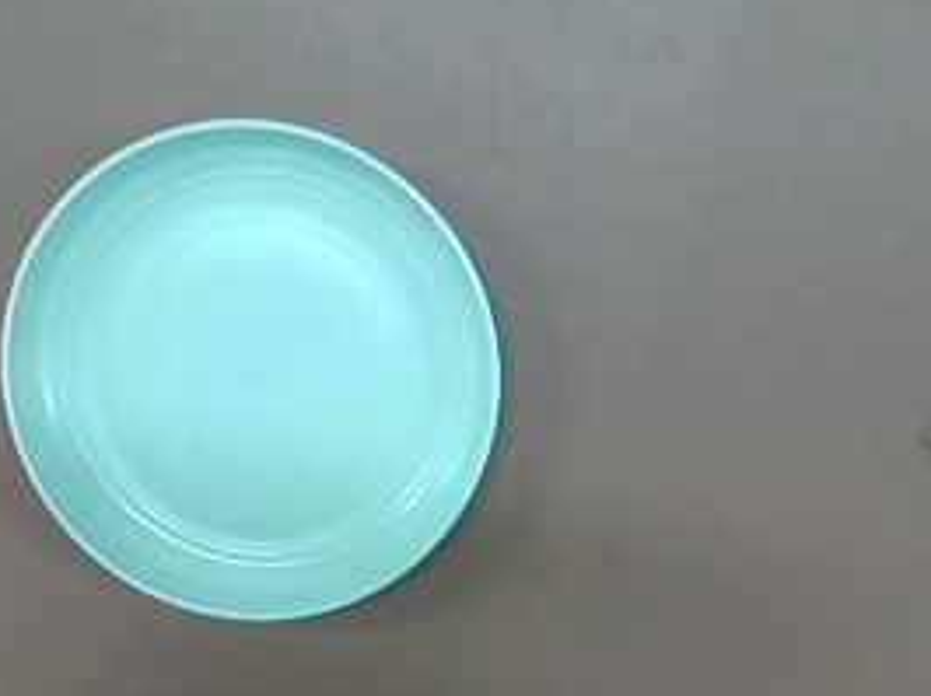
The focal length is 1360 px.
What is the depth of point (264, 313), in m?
0.55
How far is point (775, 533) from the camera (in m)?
0.57
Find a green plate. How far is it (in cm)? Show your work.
Location: (250, 382)
Opposite edges: (71, 190), (428, 546)
Span in the image = sqrt((428 - 71)^2 + (546 - 190)^2) = 504 px
Physical span ≈ 19.5 cm
Depth = focal length * physical span / span in the image = 1360 * 19.5 / 504 = 52.6 cm
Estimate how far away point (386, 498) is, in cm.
56.1
